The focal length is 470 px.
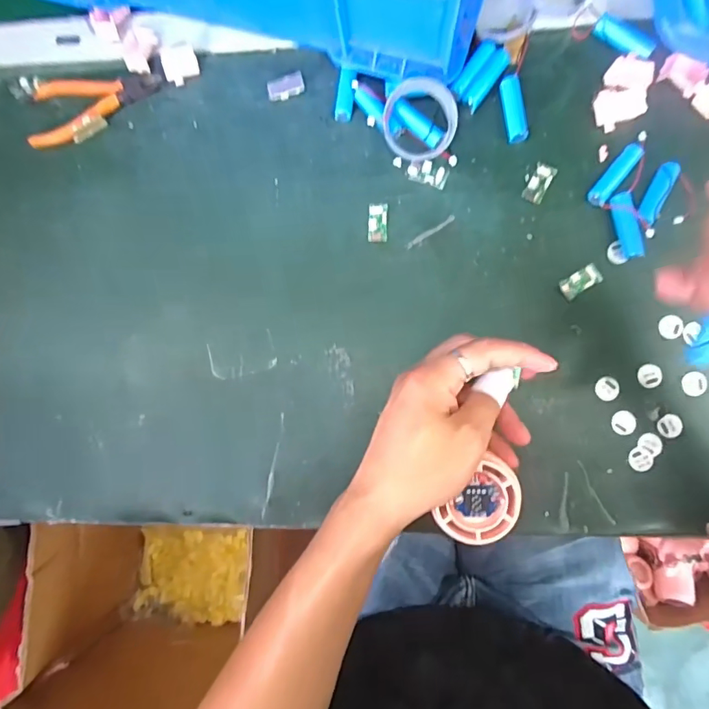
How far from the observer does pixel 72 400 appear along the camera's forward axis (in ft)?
1.27

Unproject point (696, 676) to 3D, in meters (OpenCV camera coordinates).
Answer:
(0.693, 0.653, 0.949)

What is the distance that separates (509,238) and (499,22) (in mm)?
185

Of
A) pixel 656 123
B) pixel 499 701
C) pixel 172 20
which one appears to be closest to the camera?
pixel 499 701

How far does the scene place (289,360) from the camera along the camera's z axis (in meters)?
0.37

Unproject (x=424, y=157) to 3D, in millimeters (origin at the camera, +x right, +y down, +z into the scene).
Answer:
(56, -158, 376)

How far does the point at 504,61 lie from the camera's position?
375mm

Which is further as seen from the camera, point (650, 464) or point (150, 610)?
point (150, 610)

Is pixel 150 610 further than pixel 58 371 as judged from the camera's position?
Yes

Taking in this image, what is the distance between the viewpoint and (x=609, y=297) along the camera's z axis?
14.00 inches

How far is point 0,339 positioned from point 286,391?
9.90 inches

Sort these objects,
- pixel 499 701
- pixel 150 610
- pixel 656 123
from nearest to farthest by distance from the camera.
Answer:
pixel 499 701
pixel 656 123
pixel 150 610

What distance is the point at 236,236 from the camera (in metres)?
0.39

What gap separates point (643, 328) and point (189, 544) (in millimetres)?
833

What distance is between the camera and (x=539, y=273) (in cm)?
36.4

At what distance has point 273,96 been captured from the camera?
393 millimetres

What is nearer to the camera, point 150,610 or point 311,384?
point 311,384

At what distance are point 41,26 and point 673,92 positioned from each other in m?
0.53

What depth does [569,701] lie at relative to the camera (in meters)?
0.35

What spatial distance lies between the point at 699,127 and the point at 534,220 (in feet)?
0.46

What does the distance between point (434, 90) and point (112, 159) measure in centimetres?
27.4

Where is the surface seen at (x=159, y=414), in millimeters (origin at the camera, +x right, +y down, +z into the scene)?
(-158, 48, 379)

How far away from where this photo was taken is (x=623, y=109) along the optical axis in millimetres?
363
